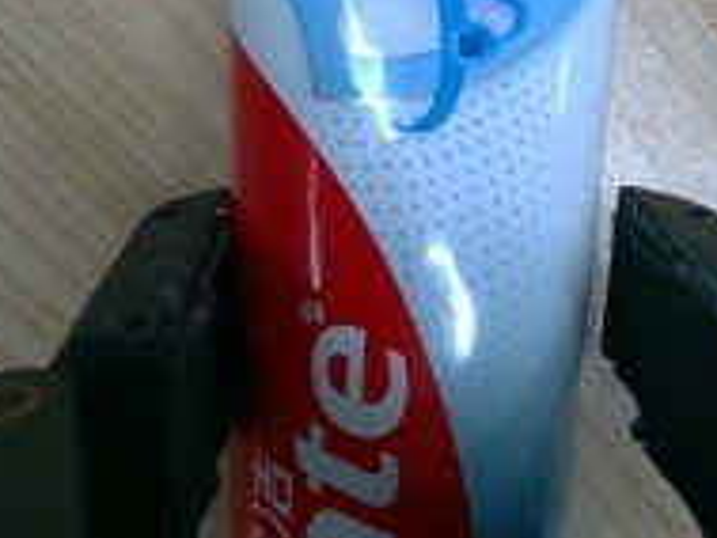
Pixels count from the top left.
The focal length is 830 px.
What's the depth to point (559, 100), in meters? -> about 0.074 m
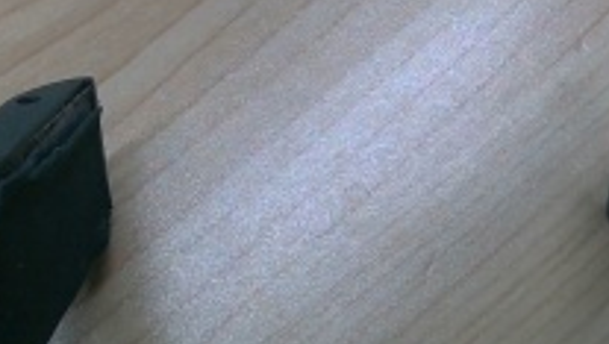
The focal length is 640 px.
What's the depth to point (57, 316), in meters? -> about 0.080 m
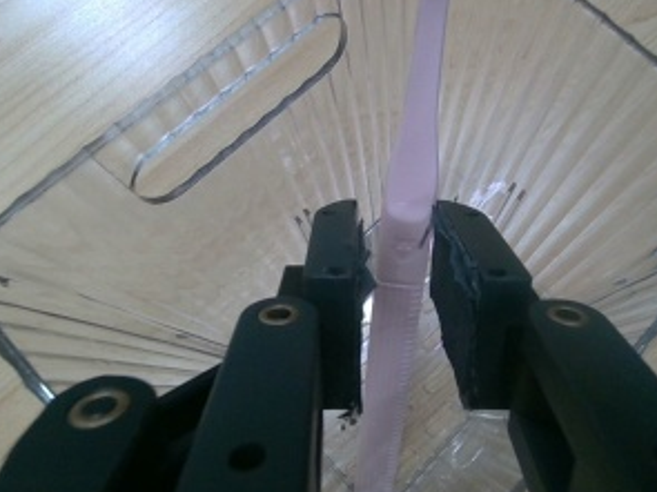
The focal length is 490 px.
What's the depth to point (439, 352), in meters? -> about 0.172 m
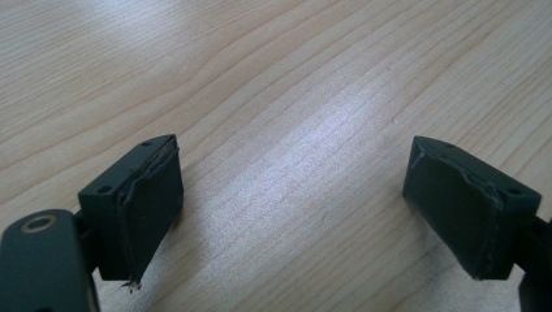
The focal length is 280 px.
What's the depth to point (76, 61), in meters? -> about 0.126 m
